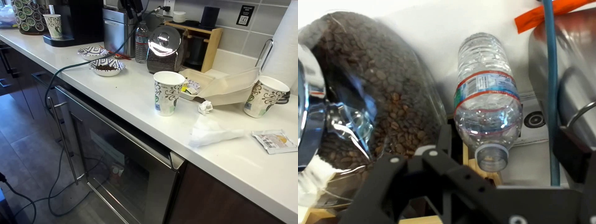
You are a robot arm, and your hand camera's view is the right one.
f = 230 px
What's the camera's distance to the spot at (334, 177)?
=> 23.1 cm
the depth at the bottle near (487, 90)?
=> 21.5 cm
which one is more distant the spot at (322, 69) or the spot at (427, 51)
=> the spot at (427, 51)
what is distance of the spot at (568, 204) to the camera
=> 8.4 cm
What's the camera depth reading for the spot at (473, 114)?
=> 20.9 cm
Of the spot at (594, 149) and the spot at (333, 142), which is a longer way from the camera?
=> the spot at (333, 142)
